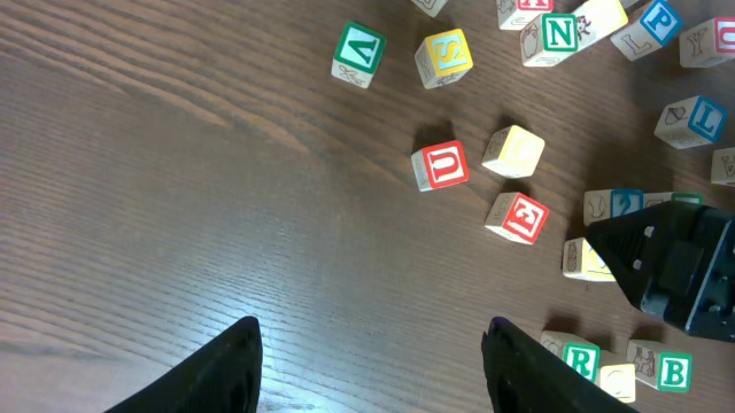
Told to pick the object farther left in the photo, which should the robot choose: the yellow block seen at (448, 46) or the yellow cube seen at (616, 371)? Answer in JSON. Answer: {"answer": "the yellow block"}
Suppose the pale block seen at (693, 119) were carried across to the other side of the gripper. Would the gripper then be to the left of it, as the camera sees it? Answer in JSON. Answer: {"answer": "no"}
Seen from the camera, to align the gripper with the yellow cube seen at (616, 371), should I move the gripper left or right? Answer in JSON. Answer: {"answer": "right"}
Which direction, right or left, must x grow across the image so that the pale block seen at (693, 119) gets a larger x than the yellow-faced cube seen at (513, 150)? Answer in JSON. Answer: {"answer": "right"}
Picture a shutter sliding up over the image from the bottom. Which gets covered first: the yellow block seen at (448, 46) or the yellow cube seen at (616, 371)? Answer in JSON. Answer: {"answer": "the yellow cube"}
